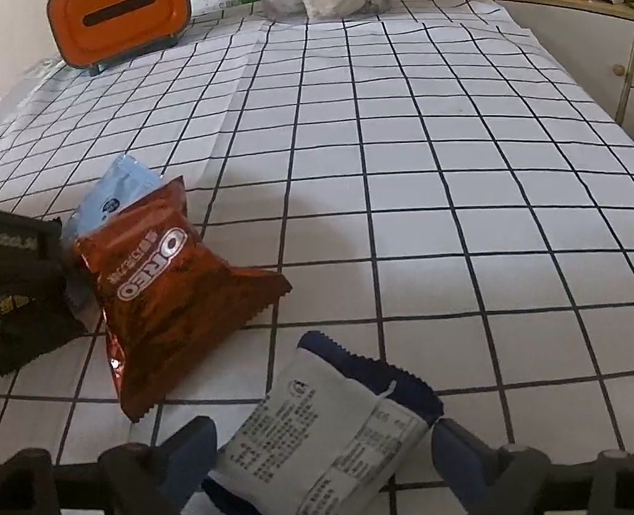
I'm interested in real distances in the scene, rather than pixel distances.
Operator: Distance of pixel (536, 106) relative to pixel (41, 444)?
Robot: about 40.8 centimetres
Operator: From the camera's point of view, which is nearer: pixel (41, 444) or pixel (631, 432)?
Robot: pixel (631, 432)
Operator: Estimate the camera's range to pixel (596, 119).
Robot: about 32.0 centimetres
Operator: How far is pixel (156, 34) from me, looking through this camera?
Robot: about 54.5 centimetres
Operator: Depth-wise, pixel (133, 137) or pixel (368, 453): which comes first?
Robot: pixel (368, 453)
Operator: What's the distance to pixel (536, 106) from the camera position?
Robot: about 33.8 centimetres
